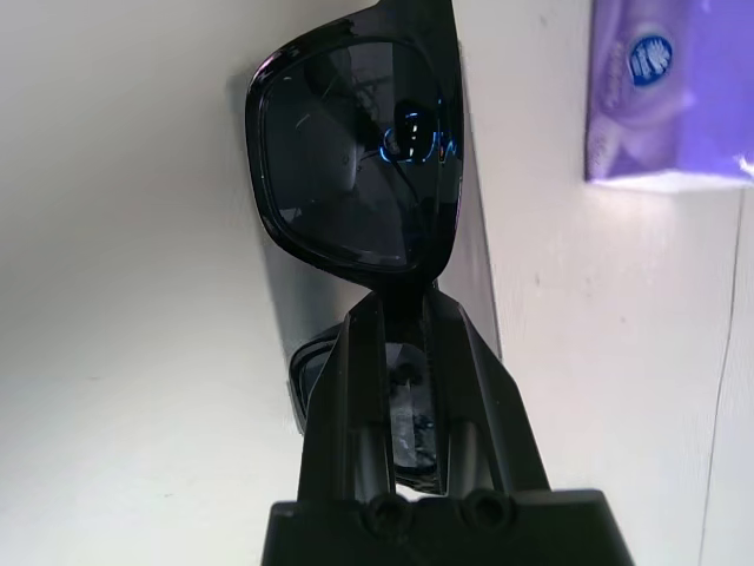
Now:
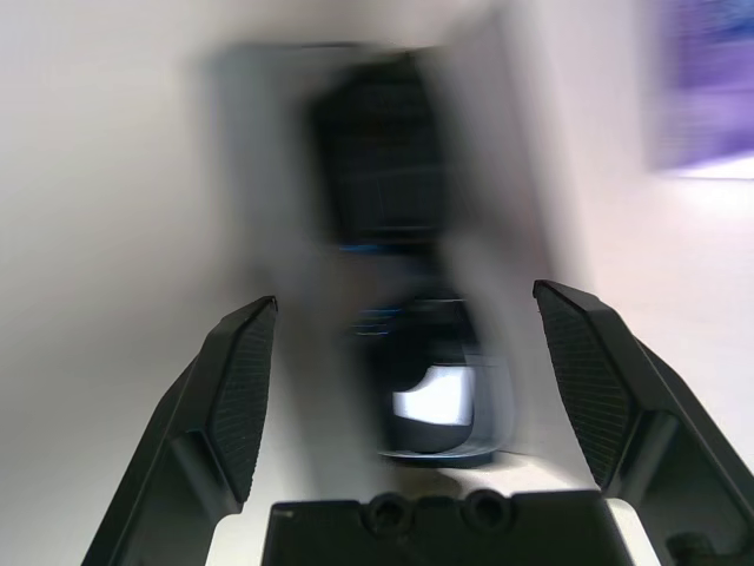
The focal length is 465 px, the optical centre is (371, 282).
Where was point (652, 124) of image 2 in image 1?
[586, 142]
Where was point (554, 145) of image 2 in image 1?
[503, 154]
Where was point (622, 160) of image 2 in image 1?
[558, 170]
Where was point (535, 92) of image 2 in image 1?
[492, 110]
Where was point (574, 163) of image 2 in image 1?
[518, 169]
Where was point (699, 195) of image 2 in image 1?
[618, 203]
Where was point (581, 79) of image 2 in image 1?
[532, 101]
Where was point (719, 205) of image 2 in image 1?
[634, 213]
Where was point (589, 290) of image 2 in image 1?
[518, 271]
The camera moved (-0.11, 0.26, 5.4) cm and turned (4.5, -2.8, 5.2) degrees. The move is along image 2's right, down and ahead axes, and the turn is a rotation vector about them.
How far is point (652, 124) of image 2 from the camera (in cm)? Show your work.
Match in image 1: (586, 142)
Lens distortion: small
Without the rotation = (586, 142) rotated by (-4.5, 2.8, -5.2) degrees = (597, 158)
Parallax in x = 597 − 652 = -55 px
Pixels from centre = 597 − 371 = 226 px
Depth = (focal length × move right − pixels from centre × move ahead) / parallax = (465 × (-0.11) − 226 × 5.4) / (-55) = (-51.15 − 1220.4) / (-55) = -1271.55 / (-55) = 23.1 cm
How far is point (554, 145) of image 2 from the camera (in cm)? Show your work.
Match in image 1: (503, 154)
Lens distortion: small
Without the rotation = (503, 154) rotated by (-4.5, 2.8, -5.2) degrees = (515, 179)
Parallax in x = 515 − 554 = -39 px
Pixels from centre = 515 − 371 = 144 px
Depth = (focal length × move right − pixels from centre × move ahead) / parallax = (465 × (-0.11) − 144 × 5.4) / (-39) = (-51.15 − 777.6) / (-39) = -828.75 / (-39) = 21.2 cm
